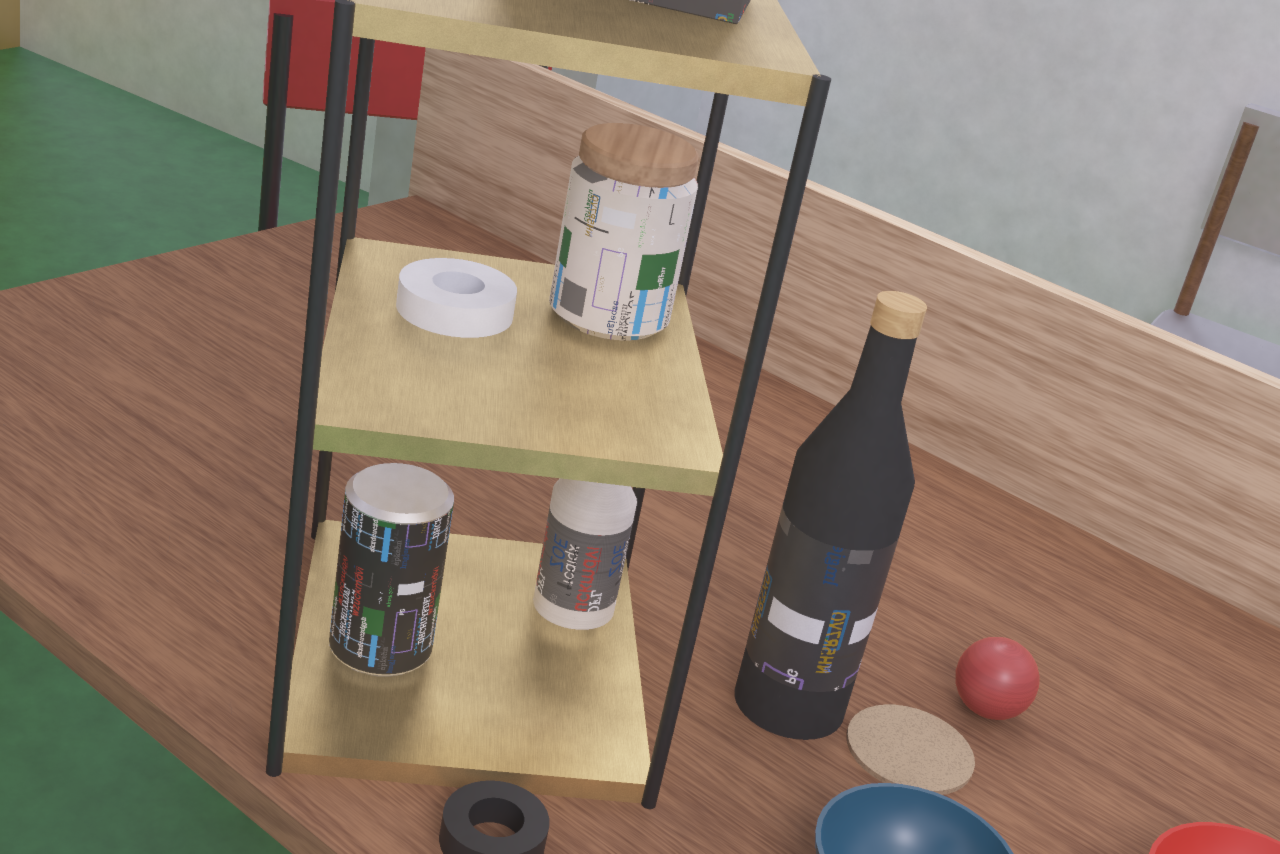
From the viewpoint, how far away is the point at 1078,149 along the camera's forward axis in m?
3.025

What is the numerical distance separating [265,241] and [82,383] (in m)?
0.347

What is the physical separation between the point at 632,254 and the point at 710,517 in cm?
17.5

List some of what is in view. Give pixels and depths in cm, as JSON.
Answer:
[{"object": "bottle", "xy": [834, 542], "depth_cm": 98.3}]

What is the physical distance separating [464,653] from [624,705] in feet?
0.362

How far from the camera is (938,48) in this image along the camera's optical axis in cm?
310.0

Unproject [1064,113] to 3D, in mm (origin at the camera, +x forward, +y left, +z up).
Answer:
(3016, -797, 589)

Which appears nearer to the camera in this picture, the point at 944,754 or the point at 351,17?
the point at 351,17

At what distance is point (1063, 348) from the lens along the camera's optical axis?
134.0 centimetres

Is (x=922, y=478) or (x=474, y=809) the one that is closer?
(x=474, y=809)

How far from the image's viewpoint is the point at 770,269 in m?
0.804

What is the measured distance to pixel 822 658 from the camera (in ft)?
3.357

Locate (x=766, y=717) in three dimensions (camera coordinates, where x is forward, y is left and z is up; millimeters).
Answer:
(1053, -83, -190)

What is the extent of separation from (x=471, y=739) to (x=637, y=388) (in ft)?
0.781

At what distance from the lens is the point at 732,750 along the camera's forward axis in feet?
3.388

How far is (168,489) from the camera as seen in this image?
1178 millimetres

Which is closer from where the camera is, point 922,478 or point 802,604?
point 802,604

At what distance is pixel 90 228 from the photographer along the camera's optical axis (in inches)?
137.46
